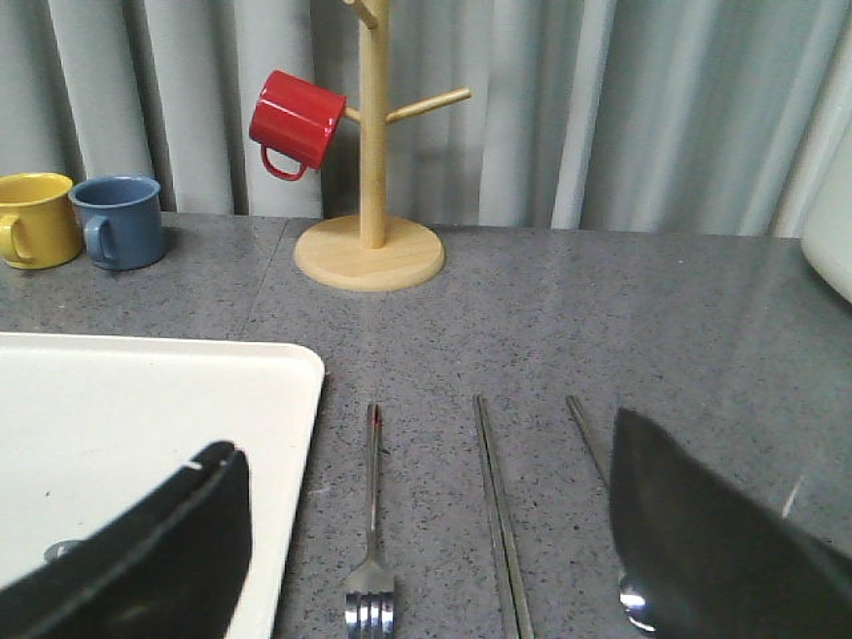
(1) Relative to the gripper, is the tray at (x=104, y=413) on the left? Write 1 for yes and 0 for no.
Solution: 1
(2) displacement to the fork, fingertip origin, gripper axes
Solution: 32 mm left / 185 mm down / 170 mm forward
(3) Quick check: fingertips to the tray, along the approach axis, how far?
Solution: 290 mm
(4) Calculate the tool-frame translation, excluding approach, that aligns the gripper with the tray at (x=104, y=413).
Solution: 218 mm left / 153 mm down
